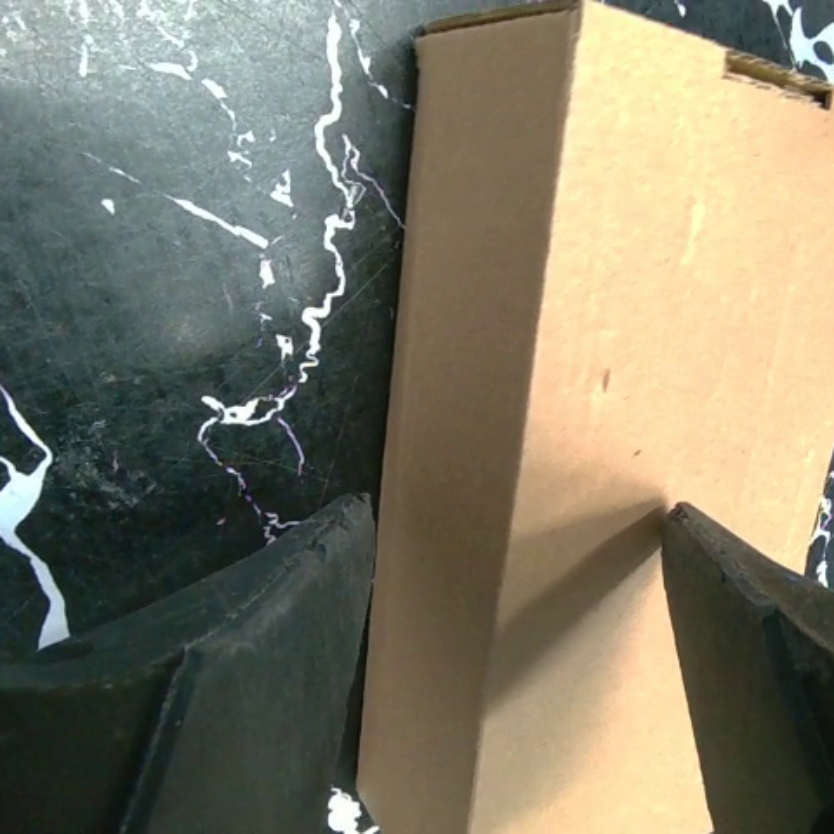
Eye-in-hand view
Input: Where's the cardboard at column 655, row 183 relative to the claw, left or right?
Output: Right
